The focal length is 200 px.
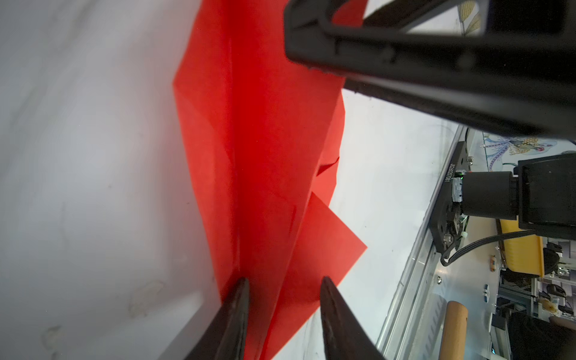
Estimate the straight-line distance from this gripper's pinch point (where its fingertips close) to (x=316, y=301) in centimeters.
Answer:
2.6

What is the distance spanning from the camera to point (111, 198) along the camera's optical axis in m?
0.071

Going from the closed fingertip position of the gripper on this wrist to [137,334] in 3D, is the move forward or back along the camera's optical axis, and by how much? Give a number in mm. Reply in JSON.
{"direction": "back", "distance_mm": 18}

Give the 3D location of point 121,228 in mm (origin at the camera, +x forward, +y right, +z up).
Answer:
(73, -60, -18)

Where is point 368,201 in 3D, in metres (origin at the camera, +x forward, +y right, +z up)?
(0.177, 0.073, -0.021)

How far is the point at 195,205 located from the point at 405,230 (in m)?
0.222

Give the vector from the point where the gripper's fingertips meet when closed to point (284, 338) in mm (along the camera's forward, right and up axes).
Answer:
(14, 1, -31)

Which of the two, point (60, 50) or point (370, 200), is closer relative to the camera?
point (60, 50)

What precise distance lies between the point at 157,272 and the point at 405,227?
23.3 centimetres

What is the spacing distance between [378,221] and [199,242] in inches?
6.26

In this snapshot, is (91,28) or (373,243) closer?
(91,28)

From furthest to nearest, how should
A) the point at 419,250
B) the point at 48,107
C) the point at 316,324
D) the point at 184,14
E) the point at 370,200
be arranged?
1. the point at 419,250
2. the point at 370,200
3. the point at 316,324
4. the point at 184,14
5. the point at 48,107

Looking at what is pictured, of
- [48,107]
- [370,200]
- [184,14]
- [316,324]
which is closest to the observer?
[48,107]

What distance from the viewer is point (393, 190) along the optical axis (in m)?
0.206

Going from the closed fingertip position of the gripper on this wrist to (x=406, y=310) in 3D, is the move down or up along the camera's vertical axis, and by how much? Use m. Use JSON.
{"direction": "down", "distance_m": 0.087}

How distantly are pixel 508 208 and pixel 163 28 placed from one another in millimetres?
395

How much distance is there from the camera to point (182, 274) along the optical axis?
0.281ft

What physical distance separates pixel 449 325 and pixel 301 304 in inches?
11.84

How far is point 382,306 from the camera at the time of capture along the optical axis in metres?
0.189

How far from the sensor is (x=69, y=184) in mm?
65

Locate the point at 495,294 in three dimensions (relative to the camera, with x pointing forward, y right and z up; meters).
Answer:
(0.575, 0.602, -0.318)

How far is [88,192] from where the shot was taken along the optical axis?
0.068 metres

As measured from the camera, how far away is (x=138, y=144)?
7.6 cm

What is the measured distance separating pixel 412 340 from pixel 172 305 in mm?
271

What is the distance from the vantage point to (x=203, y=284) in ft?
0.297

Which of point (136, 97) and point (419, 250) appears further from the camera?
point (419, 250)

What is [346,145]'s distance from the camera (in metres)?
0.158
